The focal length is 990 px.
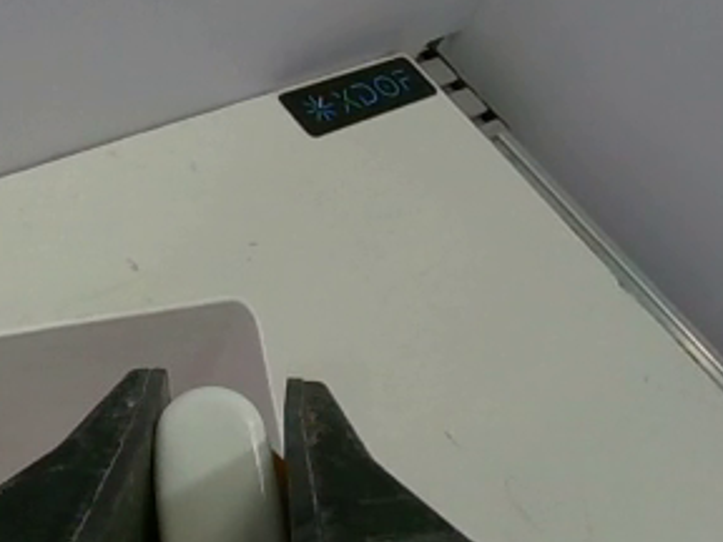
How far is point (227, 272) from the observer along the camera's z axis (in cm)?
46.4

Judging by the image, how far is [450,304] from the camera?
1.677 feet

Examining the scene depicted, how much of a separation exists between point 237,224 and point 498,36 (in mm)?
265

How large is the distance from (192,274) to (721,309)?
33.5cm

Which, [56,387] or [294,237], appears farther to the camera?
[294,237]

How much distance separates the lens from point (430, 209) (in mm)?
548

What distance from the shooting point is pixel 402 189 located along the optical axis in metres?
0.549

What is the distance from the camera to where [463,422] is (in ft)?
1.536

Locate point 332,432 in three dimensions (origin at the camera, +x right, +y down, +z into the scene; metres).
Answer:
(-0.004, 0.019, 0.118)

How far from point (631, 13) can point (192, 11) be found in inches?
10.85

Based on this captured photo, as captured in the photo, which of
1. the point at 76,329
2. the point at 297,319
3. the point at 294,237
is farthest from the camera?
the point at 294,237

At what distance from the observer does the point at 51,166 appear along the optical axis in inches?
17.97

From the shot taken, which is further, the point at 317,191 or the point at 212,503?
the point at 317,191

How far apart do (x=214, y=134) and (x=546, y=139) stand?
0.244 meters

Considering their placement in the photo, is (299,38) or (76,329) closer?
(76,329)

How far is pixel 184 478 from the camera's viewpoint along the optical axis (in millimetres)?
115

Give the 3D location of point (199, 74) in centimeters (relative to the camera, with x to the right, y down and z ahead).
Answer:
(-8.2, -9.9, 49.5)

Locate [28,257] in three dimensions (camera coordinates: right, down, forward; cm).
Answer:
(-14.6, -0.6, 42.2)

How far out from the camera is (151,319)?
0.268 meters

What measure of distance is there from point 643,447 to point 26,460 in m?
0.335

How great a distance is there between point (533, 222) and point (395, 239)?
0.320 ft

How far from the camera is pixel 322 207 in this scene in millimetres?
516

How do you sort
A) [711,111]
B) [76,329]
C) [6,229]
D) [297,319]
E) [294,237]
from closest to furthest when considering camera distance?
1. [76,329]
2. [6,229]
3. [297,319]
4. [294,237]
5. [711,111]
